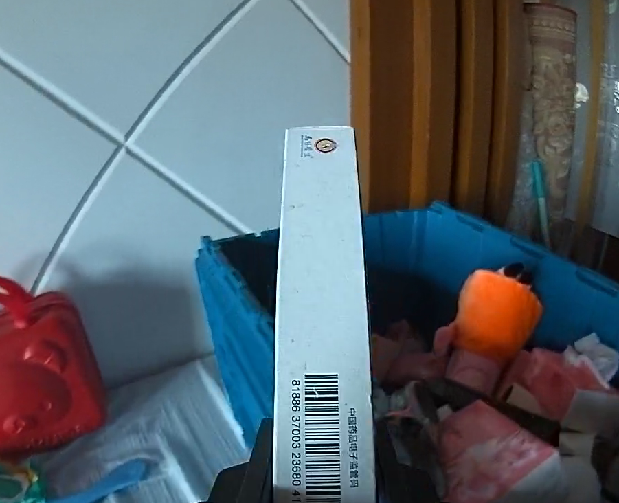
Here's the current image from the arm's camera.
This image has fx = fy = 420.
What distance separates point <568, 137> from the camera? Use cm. Roughly 105.6 cm.
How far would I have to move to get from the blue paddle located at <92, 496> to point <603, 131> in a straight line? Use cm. My estimate is 163.8 cm.
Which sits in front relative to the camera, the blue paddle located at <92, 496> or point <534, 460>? Point <534, 460> is nearer.
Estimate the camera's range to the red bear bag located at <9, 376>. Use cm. About 46.0 cm from the camera.
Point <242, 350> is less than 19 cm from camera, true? No
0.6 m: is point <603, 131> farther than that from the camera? Yes
